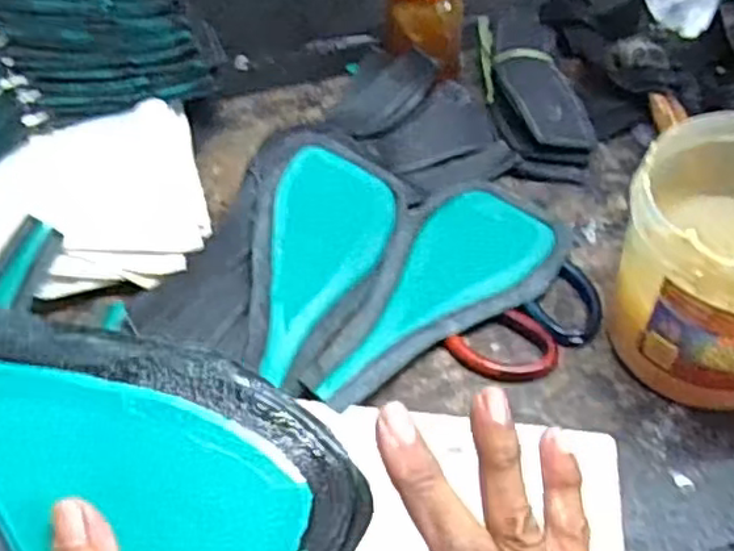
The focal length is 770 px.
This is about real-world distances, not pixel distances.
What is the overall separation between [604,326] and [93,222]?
1.143 ft

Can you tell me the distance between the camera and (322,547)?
258mm

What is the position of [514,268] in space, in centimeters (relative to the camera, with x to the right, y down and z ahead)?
(9.7, -0.5, 51.9)

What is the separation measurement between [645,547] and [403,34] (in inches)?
15.65

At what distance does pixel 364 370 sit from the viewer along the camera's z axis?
0.47 meters

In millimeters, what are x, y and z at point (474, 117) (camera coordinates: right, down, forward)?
(85, -126, 619)

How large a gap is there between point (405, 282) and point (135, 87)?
24.8cm

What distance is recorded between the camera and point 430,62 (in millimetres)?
615

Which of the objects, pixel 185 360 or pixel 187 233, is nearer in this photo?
pixel 185 360

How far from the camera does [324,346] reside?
483mm

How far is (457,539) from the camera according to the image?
237mm

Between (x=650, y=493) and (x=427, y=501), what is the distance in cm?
24.0

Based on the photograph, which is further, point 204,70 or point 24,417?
point 204,70

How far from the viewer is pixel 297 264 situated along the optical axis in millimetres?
506

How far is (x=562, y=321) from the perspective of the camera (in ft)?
1.66

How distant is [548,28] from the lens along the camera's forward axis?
654 mm

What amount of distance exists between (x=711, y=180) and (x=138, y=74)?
16.21 inches

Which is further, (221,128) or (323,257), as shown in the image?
(221,128)

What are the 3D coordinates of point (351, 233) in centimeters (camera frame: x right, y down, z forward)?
(-1.1, -2.9, 52.7)

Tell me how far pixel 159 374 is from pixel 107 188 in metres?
0.32

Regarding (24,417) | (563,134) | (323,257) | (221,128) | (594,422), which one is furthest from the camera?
(221,128)

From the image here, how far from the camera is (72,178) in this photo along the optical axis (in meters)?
0.55

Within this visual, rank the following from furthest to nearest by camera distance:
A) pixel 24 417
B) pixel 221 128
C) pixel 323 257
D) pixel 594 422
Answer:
pixel 221 128, pixel 323 257, pixel 594 422, pixel 24 417
